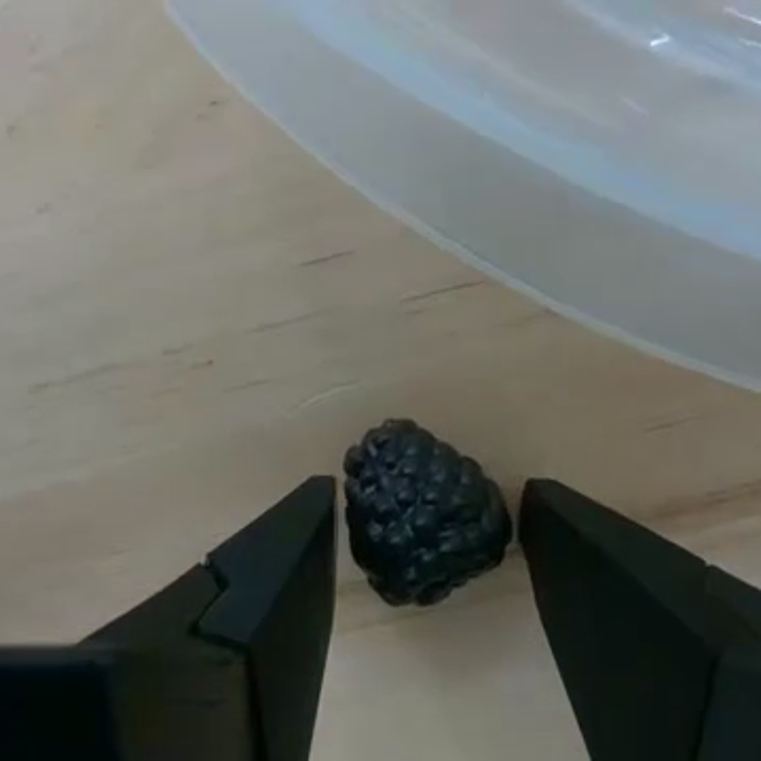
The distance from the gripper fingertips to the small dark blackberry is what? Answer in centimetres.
It measures 0.6 centimeters.
